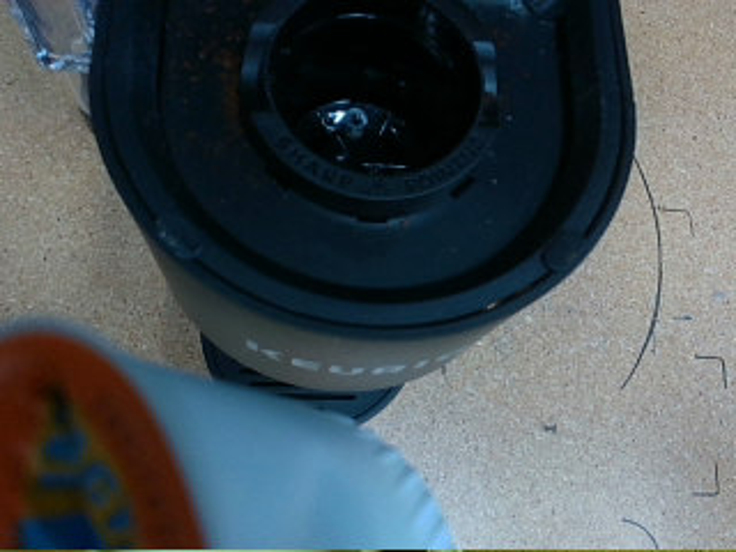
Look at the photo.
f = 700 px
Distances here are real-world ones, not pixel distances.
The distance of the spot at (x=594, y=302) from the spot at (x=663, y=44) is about 20.7 cm.
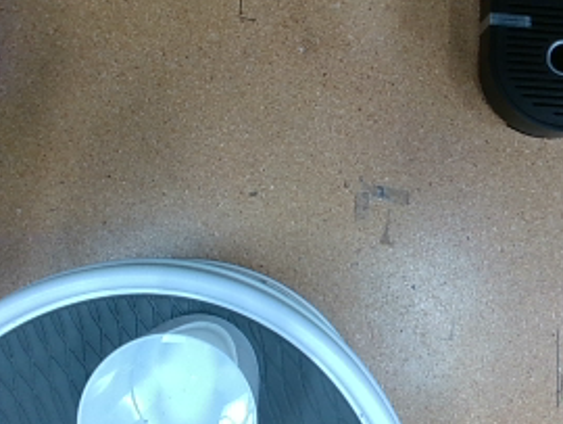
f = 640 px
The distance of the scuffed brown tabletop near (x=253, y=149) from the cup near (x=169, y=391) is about 25.5 cm.
